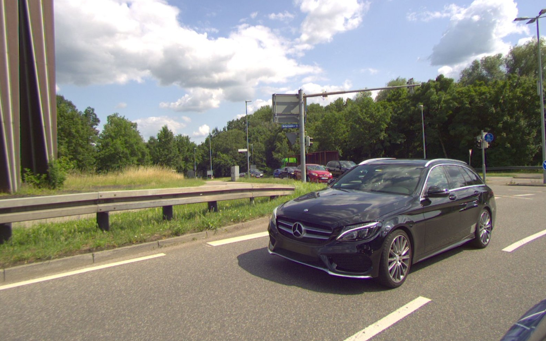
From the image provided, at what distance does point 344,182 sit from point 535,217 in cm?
636

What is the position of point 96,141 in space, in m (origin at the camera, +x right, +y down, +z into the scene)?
(-34.35, -5.48, 64.72)

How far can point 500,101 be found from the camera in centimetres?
4406

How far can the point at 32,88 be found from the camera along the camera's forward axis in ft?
51.1

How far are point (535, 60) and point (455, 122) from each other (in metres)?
23.3

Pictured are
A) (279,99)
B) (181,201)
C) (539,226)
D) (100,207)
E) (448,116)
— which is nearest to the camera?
(100,207)

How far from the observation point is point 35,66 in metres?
15.4

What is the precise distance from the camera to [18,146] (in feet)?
46.8

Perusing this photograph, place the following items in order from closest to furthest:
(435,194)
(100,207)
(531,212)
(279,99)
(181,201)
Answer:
(435,194), (100,207), (181,201), (531,212), (279,99)

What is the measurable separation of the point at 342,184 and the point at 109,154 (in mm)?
66892

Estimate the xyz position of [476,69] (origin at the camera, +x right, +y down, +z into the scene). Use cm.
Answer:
(3500, -1691, 6123)

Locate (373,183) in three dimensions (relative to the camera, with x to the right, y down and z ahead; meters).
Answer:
(1.84, 0.23, 6.49)

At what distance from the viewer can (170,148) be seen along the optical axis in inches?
3068

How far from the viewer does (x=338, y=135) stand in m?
58.7

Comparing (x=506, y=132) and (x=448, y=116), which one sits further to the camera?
(x=448, y=116)

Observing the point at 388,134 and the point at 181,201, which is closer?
the point at 181,201

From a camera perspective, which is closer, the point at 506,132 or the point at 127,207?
the point at 127,207

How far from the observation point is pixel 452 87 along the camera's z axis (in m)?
49.6

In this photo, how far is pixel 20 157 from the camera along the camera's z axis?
644 inches

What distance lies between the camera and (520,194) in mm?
15379

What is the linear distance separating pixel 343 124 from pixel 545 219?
166ft

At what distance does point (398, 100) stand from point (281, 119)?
1812 inches

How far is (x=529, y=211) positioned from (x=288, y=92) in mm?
13397
